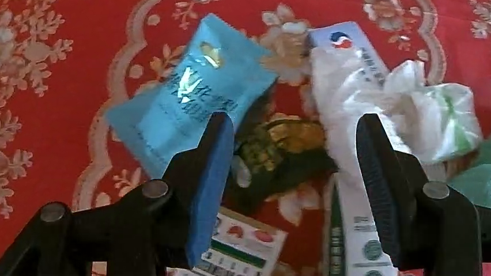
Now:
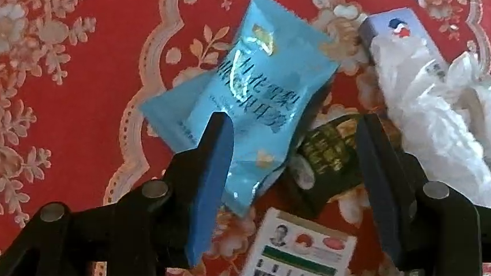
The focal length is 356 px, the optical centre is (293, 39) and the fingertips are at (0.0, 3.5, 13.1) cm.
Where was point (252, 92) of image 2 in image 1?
[198, 100]
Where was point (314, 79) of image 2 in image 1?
[252, 89]
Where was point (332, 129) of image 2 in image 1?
[265, 133]
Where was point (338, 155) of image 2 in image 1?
[270, 156]
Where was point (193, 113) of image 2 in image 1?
[145, 119]
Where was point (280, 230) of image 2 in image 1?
[216, 221]
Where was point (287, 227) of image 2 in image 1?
[221, 220]
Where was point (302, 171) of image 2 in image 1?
[240, 171]
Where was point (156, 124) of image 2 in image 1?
[118, 129]
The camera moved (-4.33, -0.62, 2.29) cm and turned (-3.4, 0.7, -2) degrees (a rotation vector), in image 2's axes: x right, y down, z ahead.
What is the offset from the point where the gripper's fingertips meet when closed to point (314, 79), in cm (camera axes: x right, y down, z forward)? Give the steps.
In image 1: (252, 89)
Lens distortion: small
With the camera's turn undone = (252, 89) rotated by (3.4, -0.7, 2) degrees = (247, 66)
Disparity in x = 247 - 314 = -67 px
Pixels from centre = 247 - 293 = -46 px
Depth = (focal length · move right - pixels from centre · move ahead) / disparity = (356 · (-4.33) - (-46) · 2.29) / (-67) = (-1541.48 - (-105.34)) / (-67) = -1436.14 / (-67) = 21.4 cm
Right of the camera = (x - centre x) · depth / focal length = (314 - 293) · 21.4 / 356 = 1.3 cm
Down from the camera = (y - centre y) · depth / focal length = (79 - 39) · 21.4 / 356 = 2.4 cm
Offset = (right, down, depth) - fingertips = (1.3, 2.4, 21.4) - (0.0, 3.5, 13.1) = (1.3, -1.1, 8.3) cm
Between the fingers? no
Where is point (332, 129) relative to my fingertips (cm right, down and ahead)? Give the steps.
In image 1: (265, 133)
Lens distortion: small
With the camera's turn undone = (265, 133) rotated by (3.4, -0.7, 2) degrees = (258, 110)
Disparity in x = 258 - 332 = -74 px
Pixels from centre = 258 - 293 = -35 px
Depth = (focal length · move right - pixels from centre · move ahead) / disparity = (356 · (-4.33) - (-35) · 2.29) / (-74) = (-1541.48 - (-80.15)) / (-74) = -1461.33 / (-74) = 19.7 cm
Right of the camera ≈ 2.2 cm
Down from the camera ≈ 5.2 cm
Offset = (right, down, depth) - fingertips = (2.2, 5.2, 19.7) - (0.0, 3.5, 13.1) = (2.2, 1.7, 6.6) cm
Between the fingers? no
